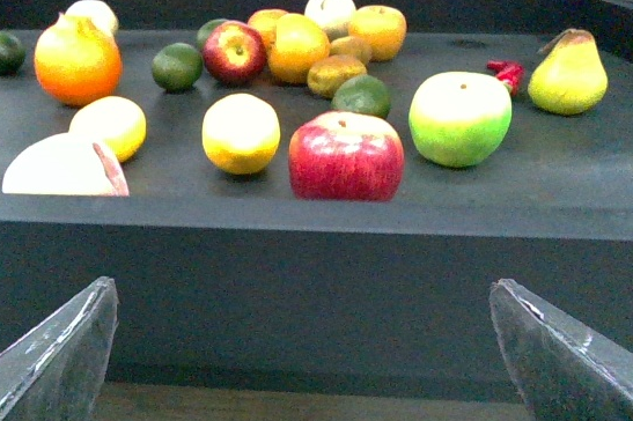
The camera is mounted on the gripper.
**I'd like to know the width of the green apple at x=459, y=117.
(a) 4.0 cm (b) 8.5 cm (c) 12.3 cm (d) 5.9 cm**
(b)

**Who is nearer to the camera, the red apple at x=344, y=155 or the green apple at x=459, y=117?
(a) the green apple (b) the red apple**
(b)

**What distance is the pear at x=569, y=75 from the camera at?
(a) 49.8 cm (b) 78.4 cm**
(a)

**Find the distance between the red apple at x=344, y=155 and the green apple at x=459, y=117.
(a) 14.0 cm (b) 7.7 cm**
(a)

